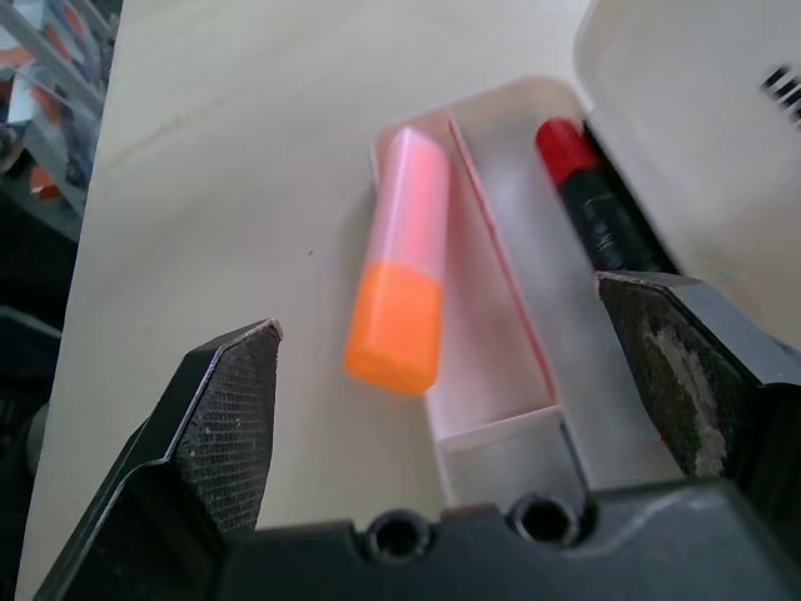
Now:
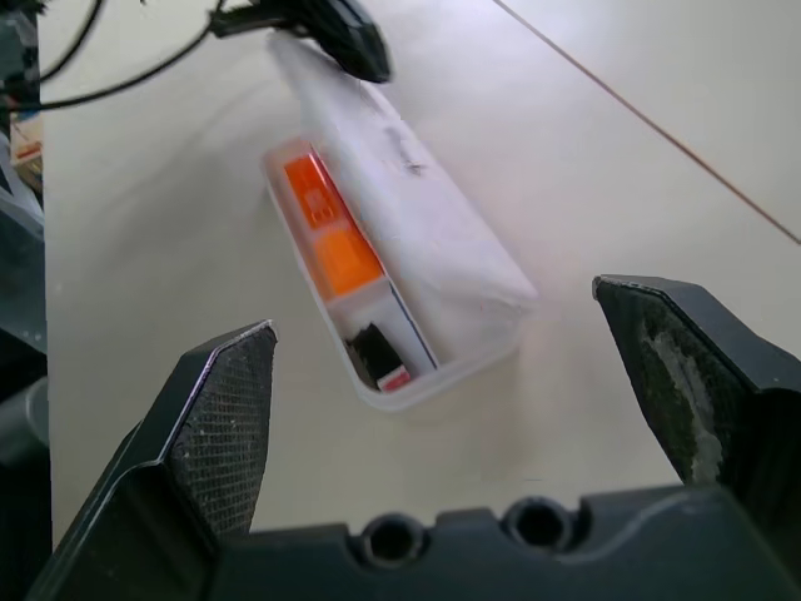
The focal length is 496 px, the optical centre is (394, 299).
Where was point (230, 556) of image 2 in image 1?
on the gripper
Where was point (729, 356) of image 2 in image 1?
on the gripper
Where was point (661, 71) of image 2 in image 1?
out of view
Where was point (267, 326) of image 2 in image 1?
on the gripper
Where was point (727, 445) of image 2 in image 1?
on the gripper
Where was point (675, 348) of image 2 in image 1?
on the gripper
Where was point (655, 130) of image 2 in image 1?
out of view
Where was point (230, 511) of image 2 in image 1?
on the gripper
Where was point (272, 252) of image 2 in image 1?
hidden
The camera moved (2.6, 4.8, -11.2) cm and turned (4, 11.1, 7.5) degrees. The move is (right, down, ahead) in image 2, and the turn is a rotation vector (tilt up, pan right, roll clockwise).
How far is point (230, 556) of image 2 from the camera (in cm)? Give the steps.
Same point in image 1: it moves with the camera, so can't triangulate
Estimated depth ~ 5.1 cm
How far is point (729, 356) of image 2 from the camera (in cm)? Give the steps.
Same point in image 1: it moves with the camera, so can't triangulate
Estimated depth ~ 6.4 cm
